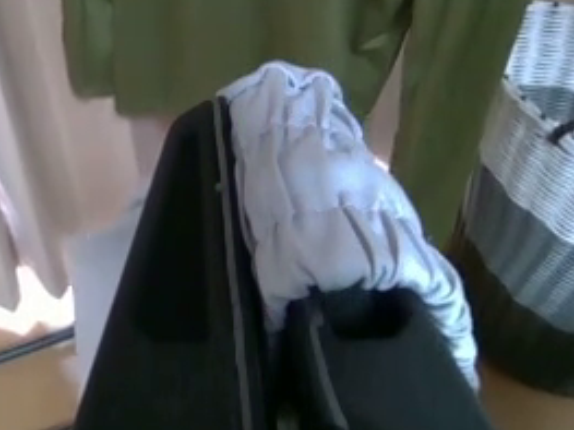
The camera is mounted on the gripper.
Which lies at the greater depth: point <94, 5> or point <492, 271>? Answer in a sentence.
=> It would be point <492, 271>.
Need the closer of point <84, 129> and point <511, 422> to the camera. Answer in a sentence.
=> Point <84, 129> is nearer the lens.
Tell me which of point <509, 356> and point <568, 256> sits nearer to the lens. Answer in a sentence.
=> The closer one is point <568, 256>.
